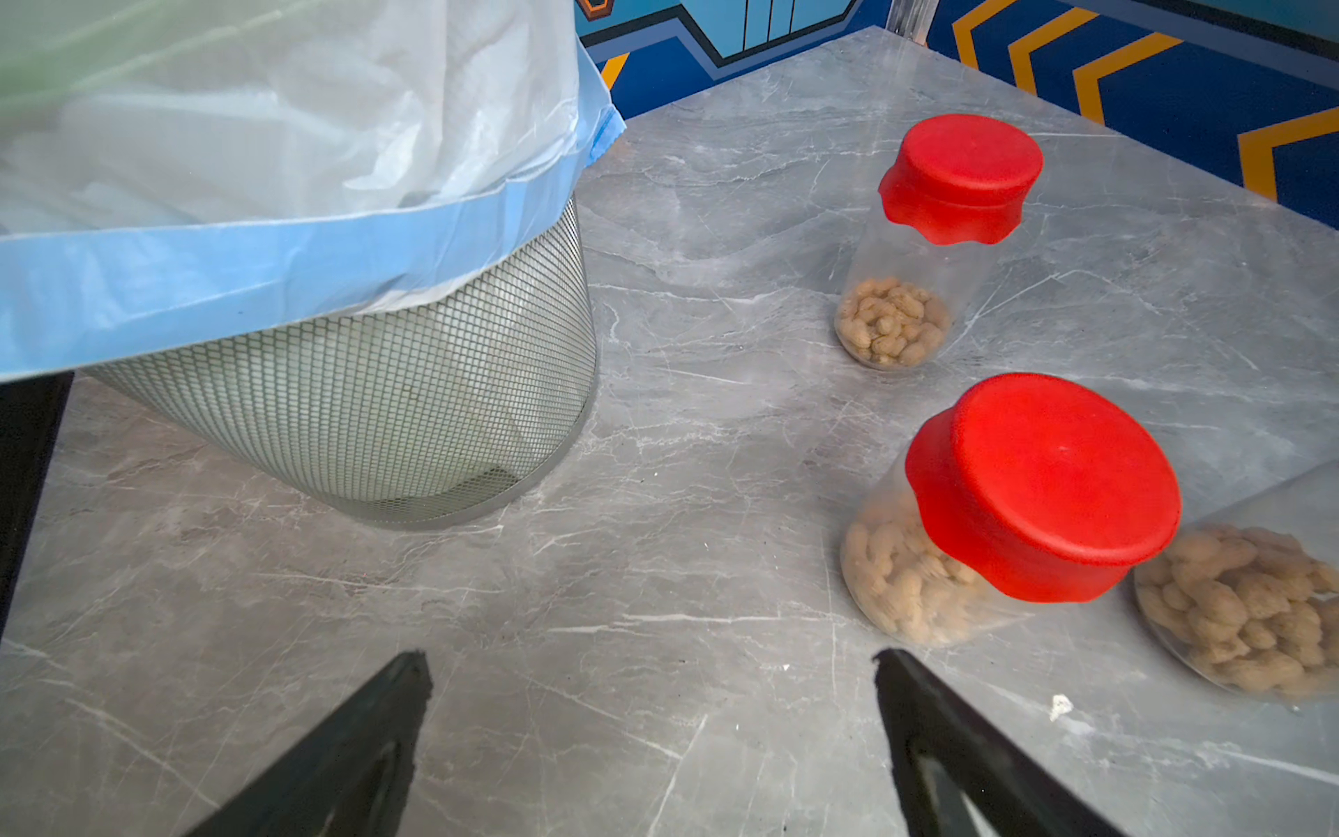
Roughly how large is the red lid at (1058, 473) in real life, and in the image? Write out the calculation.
Physical size ≈ 7.3 cm
Endpoints: (951, 555), (1132, 419)
Size in pixels = √((1132 − 951)² + (555 − 419)²) = 226 px
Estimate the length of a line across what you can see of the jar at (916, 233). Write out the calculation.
Physical size ≈ 7.2 cm
Endpoints: (871, 208), (989, 273)
Size in pixels = √((989 − 871)² + (273 − 208)²) = 135 px
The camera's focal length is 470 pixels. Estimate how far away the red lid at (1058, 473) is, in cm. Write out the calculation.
Distance from the camera = focal length × physical size / size in pixels = 470 × 7.3 / 226 = 15.2 cm
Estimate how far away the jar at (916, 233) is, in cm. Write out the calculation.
Distance from the camera = focal length × physical size / size in pixels = 470 × 7.2 / 135 = 25.1 cm
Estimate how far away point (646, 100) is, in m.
0.55
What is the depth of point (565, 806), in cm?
21.5
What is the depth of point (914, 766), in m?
0.09
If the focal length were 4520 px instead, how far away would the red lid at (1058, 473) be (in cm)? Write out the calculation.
Distance from the camera = focal length × physical size / size in pixels = 4520 × 7.3 / 226 = 146.0 cm
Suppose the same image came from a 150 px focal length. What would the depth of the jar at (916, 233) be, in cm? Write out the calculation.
Distance from the camera = focal length × physical size / size in pixels = 150 × 7.2 / 135 = 8.0 cm
